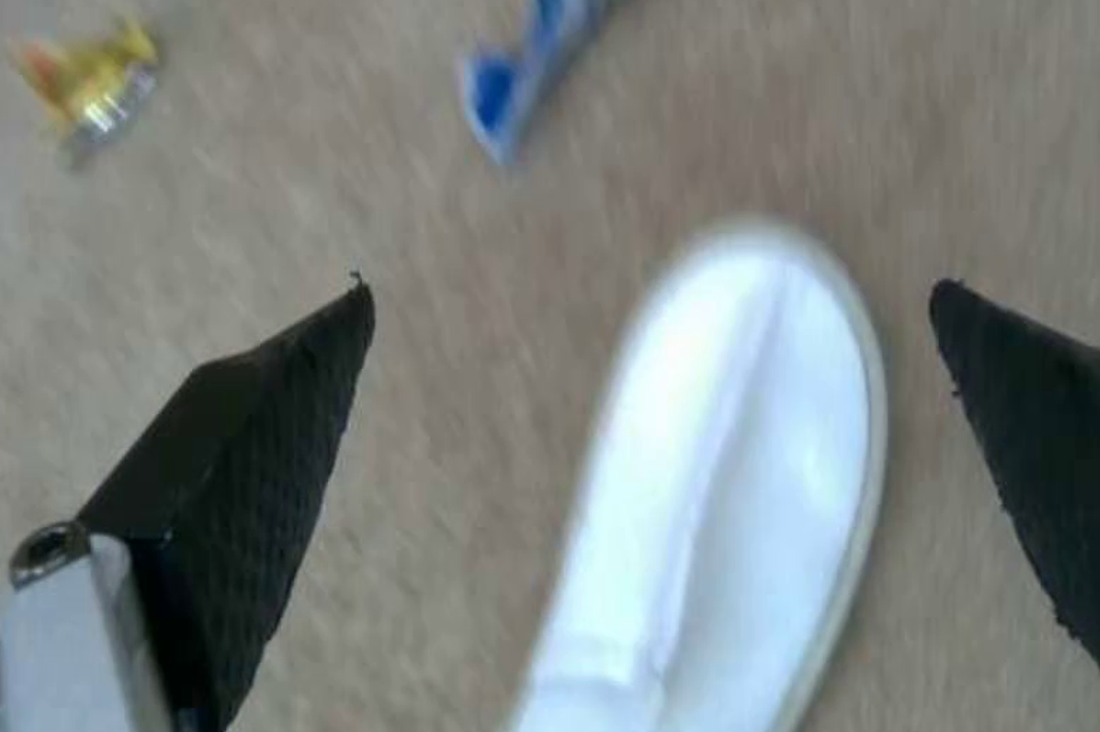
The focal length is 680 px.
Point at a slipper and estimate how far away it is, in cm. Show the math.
Location: (724, 515)
Edges: (585, 473), (865, 558)
Size in pixels = √((865 - 585)² + (558 - 473)²) = 293 px
Real size ≈ 10.4 cm
Distance from the camera = focal length · real size / size in pixels = 680 · 10.4 / 293 = 24.1 cm
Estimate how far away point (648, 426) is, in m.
0.252
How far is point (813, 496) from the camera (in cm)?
23.6
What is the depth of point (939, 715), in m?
0.225
